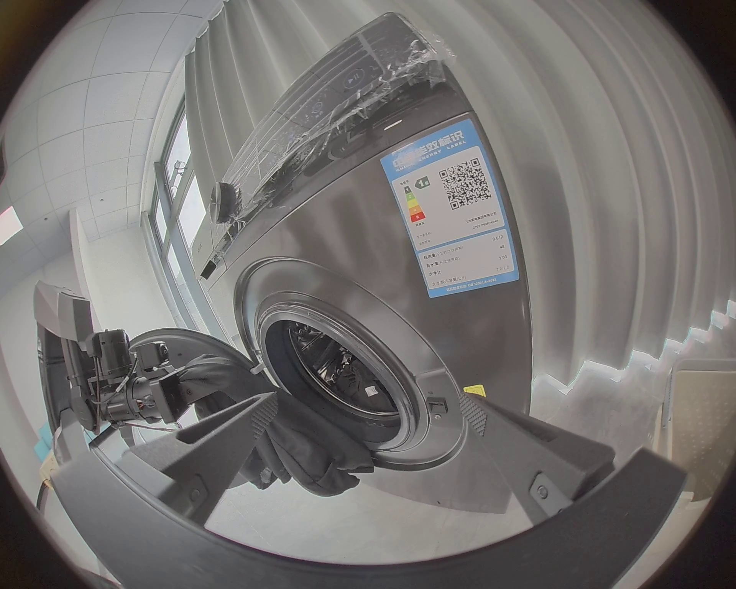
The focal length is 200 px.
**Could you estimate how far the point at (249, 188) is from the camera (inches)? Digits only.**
7.3

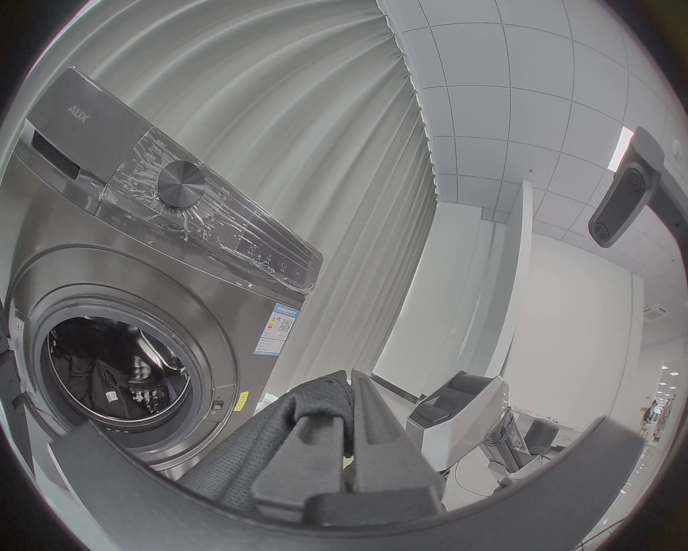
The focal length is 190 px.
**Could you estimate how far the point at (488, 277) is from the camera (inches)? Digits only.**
87.4

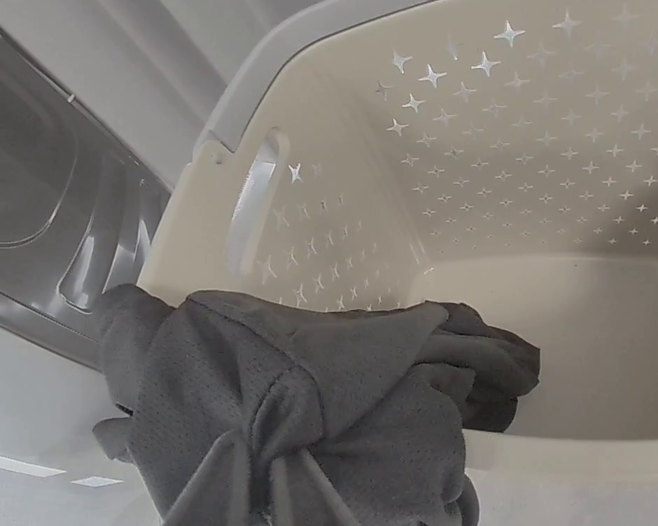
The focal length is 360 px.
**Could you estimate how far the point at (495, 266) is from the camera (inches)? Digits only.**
17.7

